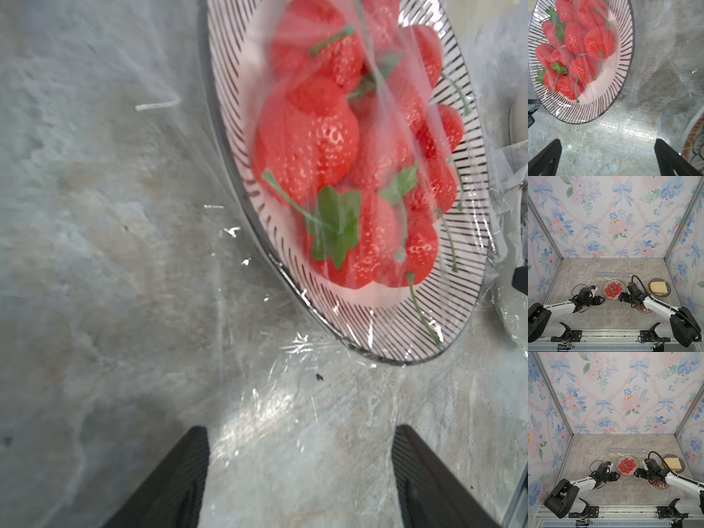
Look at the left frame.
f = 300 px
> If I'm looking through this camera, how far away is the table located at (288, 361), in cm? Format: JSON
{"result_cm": 12.8}
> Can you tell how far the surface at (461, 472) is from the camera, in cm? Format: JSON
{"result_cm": 20.2}
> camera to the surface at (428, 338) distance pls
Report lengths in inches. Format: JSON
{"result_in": 5.8}
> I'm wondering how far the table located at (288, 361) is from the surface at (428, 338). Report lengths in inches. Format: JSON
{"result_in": 3.1}
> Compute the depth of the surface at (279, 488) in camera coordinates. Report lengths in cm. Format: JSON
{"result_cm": 12.1}
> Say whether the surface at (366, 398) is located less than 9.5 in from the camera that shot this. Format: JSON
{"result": true}
